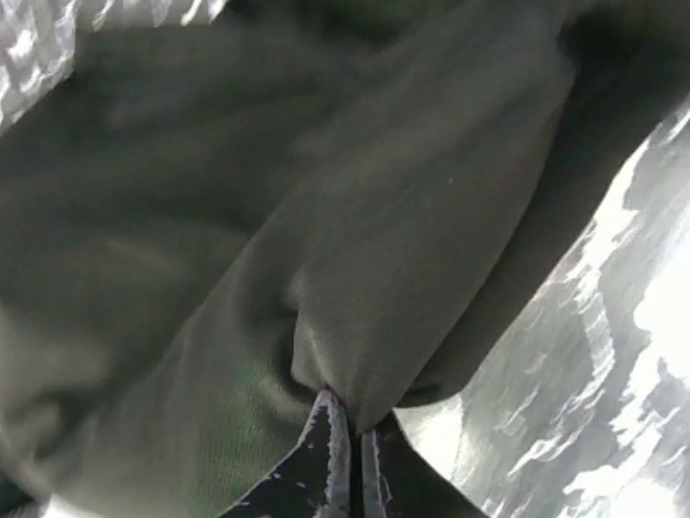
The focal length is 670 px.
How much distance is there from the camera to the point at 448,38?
0.775 feet

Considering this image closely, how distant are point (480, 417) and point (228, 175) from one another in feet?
0.601

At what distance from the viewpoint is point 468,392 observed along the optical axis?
0.338 meters

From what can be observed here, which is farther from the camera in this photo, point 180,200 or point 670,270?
point 670,270

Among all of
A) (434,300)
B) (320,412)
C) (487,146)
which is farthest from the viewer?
(487,146)

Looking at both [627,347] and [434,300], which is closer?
[434,300]

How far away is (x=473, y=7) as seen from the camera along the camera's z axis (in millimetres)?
239

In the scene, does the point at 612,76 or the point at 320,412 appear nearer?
the point at 320,412

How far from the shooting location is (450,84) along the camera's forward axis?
213mm

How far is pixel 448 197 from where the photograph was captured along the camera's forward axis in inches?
7.04

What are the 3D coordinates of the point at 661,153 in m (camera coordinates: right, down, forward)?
(0.119, -0.040, 0.252)

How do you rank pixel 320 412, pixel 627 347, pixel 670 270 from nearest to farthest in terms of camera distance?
pixel 320 412 → pixel 670 270 → pixel 627 347

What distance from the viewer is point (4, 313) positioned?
0.209m

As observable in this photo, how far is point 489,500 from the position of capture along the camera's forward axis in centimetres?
35.5

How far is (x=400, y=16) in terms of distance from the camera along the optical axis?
0.264 meters

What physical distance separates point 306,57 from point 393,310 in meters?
0.150

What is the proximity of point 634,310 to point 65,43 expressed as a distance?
344 millimetres

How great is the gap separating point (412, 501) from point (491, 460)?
0.281m

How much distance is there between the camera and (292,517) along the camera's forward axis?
0.079 meters

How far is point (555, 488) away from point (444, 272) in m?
0.216

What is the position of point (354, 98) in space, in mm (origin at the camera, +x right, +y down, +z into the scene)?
(4, -59, 255)

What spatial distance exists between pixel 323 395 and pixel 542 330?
0.630 feet

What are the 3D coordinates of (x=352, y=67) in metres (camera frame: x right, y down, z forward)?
(0.003, -0.073, 0.263)
